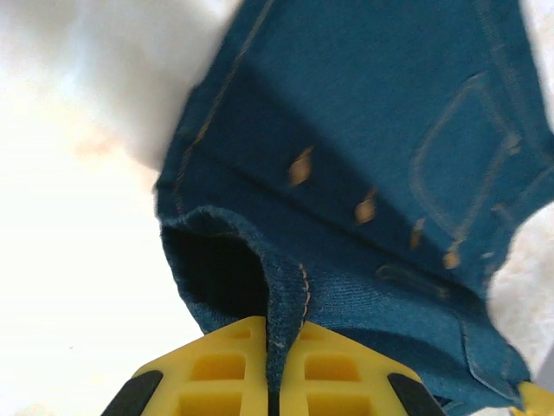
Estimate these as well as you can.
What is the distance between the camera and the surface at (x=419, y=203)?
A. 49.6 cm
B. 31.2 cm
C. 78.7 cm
B

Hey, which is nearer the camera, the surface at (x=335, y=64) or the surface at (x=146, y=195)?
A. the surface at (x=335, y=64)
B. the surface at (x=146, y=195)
B

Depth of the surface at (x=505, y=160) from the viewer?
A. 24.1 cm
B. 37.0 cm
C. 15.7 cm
B

